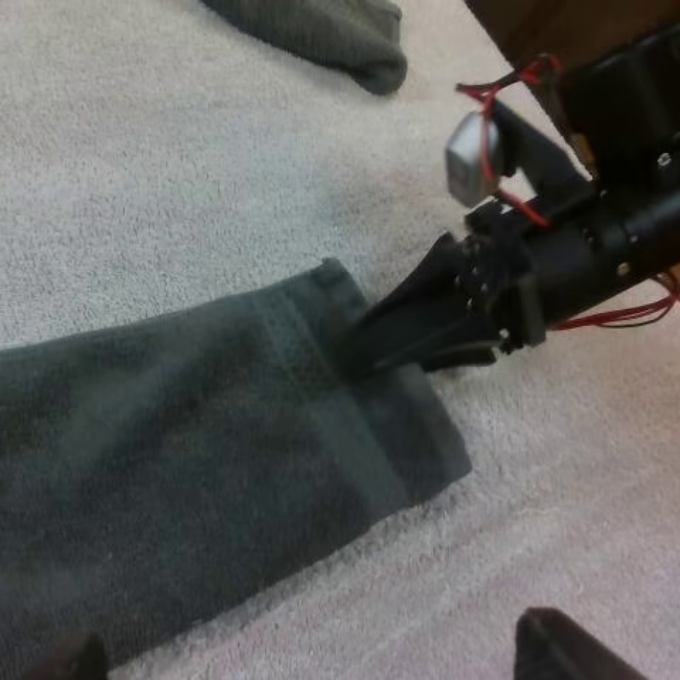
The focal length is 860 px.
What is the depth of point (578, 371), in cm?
51.1
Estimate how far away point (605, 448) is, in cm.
49.1
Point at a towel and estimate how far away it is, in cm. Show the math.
Location: (115, 482)
Opposite edges: (107, 330), (183, 629)
Apparent span = √((183 - 107)² + (629 - 330)²) = 309 px
Real span ≈ 12.9 cm
Distance from the camera = focal length × real span / apparent span = 860 × 12.9 / 309 = 35.9 cm
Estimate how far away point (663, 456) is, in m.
0.511
